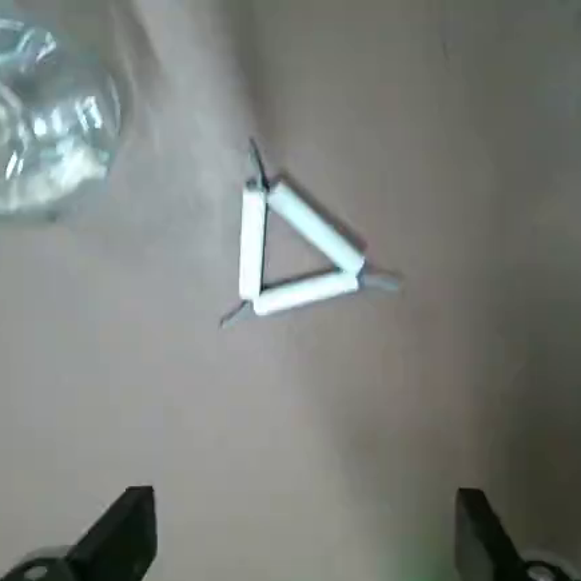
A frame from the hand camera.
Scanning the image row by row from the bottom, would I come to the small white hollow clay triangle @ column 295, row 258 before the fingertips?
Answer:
no
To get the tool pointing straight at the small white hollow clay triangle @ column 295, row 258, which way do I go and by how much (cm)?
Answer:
1.4 to the left, 7.2 up
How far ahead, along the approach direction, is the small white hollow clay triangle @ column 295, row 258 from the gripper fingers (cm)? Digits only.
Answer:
11.7
